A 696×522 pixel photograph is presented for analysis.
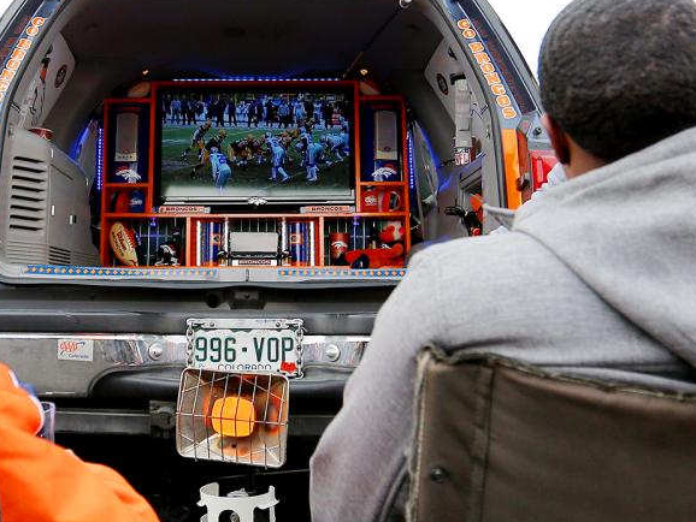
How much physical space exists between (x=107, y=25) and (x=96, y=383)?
2.06m

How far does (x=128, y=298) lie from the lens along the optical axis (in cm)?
319

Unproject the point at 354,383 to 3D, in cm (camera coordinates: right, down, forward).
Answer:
(1, 16, 128)

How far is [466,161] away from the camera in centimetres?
463

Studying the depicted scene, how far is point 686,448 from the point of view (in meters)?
1.00

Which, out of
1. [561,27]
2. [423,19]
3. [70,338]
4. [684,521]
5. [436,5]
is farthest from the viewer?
[423,19]

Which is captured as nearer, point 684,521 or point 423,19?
point 684,521

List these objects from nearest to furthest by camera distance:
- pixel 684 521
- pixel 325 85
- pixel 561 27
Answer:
pixel 684 521
pixel 561 27
pixel 325 85

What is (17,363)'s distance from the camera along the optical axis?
9.90 ft

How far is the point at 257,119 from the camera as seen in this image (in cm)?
629

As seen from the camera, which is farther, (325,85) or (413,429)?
(325,85)

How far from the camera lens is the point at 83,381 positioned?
2.99 m

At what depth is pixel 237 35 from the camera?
500 cm

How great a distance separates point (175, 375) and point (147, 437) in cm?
24

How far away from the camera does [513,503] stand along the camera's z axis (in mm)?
1053

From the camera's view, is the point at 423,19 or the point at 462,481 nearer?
the point at 462,481

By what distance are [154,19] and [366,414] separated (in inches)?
143

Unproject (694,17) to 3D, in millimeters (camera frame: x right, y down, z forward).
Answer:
(417, -296, 1177)

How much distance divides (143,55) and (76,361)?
103 inches

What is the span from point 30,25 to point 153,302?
1.16 metres

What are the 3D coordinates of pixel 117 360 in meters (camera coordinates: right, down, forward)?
(-0.72, 0.30, 2.99)

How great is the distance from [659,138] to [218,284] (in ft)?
6.96

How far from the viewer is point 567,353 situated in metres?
1.05
